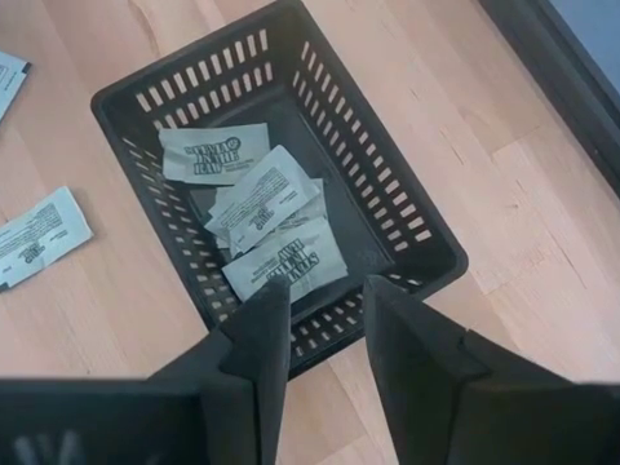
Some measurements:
TCP correction for the sweetener packet at (212, 155): 5.0 cm left; 1.3 cm up.
gripper advance to level with the black tray at (261, 72): 15.6 cm.
the sweetener packet at (212, 155) camera depth: 23.8 cm.
the black tray at (261, 72) vertical misalignment, end effector frame: 5.6 cm up.
the black tray at (261, 72) side relative to gripper (left/right): Left.
